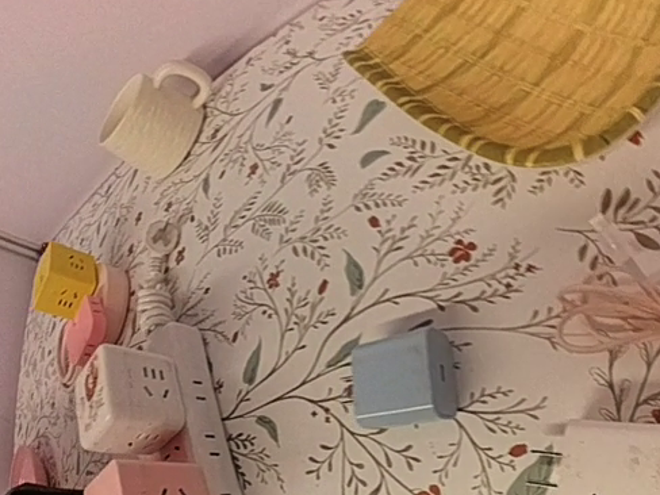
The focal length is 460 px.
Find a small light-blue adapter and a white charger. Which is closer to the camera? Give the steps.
Small light-blue adapter: pixel (403, 376), depth ≈ 20.1 cm
White charger: pixel (616, 472), depth ≈ 14.2 cm
Depths: 14.2 < 20.1
Closer to the camera: white charger
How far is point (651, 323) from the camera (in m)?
0.17
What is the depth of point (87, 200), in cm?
68.9
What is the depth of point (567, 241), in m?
0.20
